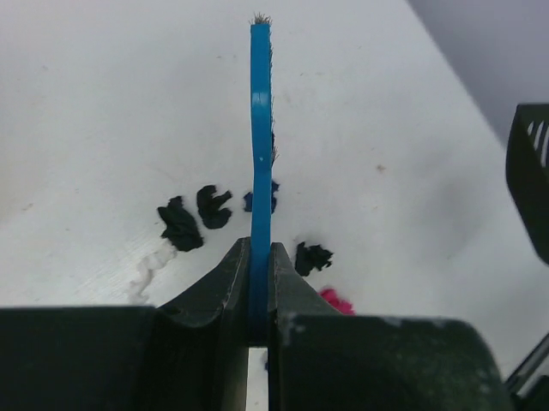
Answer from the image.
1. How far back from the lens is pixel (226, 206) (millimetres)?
367 mm
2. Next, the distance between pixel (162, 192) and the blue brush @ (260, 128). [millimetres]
240 mm
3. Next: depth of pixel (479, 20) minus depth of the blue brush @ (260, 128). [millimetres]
299 mm
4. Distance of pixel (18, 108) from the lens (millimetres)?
330 mm
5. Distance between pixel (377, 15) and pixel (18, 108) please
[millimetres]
432 mm
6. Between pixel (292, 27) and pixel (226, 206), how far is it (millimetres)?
235 mm
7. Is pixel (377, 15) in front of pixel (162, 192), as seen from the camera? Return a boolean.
False
